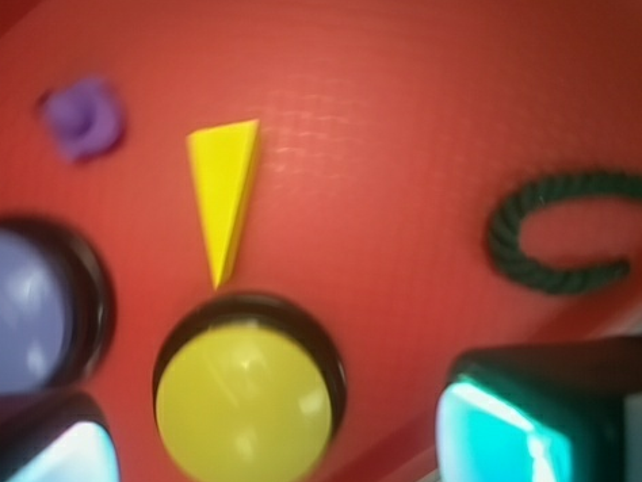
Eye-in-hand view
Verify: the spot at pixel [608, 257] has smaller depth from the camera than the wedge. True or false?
false
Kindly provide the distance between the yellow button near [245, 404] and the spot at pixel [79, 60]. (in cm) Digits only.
18
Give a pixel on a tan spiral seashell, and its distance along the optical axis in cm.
tan spiral seashell not visible
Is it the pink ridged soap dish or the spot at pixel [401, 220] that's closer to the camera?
pink ridged soap dish not visible
